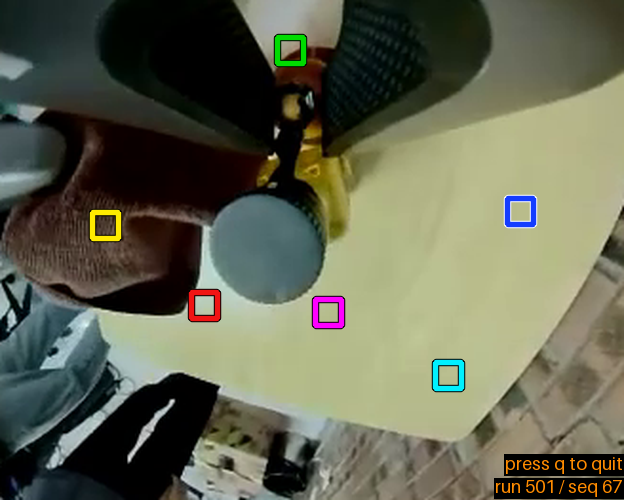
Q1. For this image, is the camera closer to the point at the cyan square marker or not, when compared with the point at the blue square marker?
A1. no

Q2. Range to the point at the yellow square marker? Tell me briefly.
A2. About 0.082 m from the camera.

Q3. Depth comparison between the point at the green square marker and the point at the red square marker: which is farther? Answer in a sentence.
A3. The point at the red square marker is further.

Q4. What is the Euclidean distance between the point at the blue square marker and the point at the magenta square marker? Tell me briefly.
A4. Estimated: 0.229 m.

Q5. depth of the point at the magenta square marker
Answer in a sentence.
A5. The point at the magenta square marker sits about 0.319 m away.

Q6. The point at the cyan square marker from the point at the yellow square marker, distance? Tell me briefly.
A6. 0.385 m or so.

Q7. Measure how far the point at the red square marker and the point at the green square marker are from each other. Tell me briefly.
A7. Estimated: 0.290 m.

